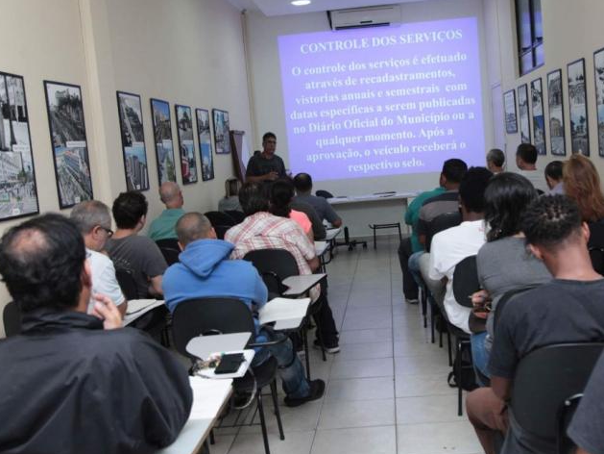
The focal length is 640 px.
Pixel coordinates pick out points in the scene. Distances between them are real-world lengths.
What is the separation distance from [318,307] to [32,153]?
2.03 metres

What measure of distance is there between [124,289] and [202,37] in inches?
198

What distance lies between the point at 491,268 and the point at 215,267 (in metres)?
1.29

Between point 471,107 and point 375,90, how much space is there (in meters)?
1.58

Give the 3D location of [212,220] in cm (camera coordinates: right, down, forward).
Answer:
(-93, -6, 683)

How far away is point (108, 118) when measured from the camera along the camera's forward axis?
512 cm

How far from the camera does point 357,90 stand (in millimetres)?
10240

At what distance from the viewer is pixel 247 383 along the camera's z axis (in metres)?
3.02

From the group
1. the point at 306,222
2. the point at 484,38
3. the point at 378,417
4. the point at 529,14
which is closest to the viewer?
the point at 378,417

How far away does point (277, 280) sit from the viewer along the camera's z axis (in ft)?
13.2

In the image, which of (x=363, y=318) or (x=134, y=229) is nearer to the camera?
(x=134, y=229)

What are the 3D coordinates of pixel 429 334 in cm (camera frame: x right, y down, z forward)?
(99, 83, 492)

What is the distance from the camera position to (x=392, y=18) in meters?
10.0

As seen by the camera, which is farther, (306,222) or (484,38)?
(484,38)

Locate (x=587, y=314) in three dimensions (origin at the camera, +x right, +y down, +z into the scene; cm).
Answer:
(77, 23, 168)

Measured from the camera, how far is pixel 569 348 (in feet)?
5.38

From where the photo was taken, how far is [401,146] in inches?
407

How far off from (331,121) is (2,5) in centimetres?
690

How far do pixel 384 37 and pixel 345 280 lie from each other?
15.4 ft

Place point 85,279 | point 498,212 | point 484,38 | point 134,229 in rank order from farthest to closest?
1. point 484,38
2. point 134,229
3. point 498,212
4. point 85,279

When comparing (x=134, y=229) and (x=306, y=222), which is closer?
(x=134, y=229)

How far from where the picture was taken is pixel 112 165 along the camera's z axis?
513 centimetres

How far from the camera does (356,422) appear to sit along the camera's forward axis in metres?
3.47
